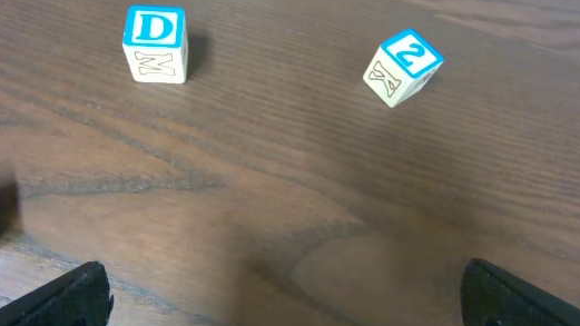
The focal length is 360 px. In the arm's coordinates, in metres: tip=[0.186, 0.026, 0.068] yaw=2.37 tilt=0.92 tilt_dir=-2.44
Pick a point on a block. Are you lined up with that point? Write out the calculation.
Block: pixel (405, 63)
Spot straight below the gripper: (256, 313)
Offset right in the image ≈ 0.077 m
Offset up in the image ≈ 0.129 m
Image right, in the arm's axes = (cos(yaw), sin(yaw)) = (cos(2.37), sin(2.37)) = (-0.717, 0.697)
Image up, in the arm's axes = (-sin(yaw), cos(yaw)) = (-0.697, -0.717)
Move = offset right × image right + offset up × image up = 0.077 × (-0.717, 0.697) + 0.129 × (-0.697, -0.717) = (-0.145, -0.039) m
New position = tip + move = (0.186, 0.026) + (-0.145, -0.039) = (0.041, -0.013) m
Length of the move = √((-0.145)² + (-0.039)²) = 0.150 m
Lined up (within 0.02 m)? 0.150 ≥ 0.02, so no
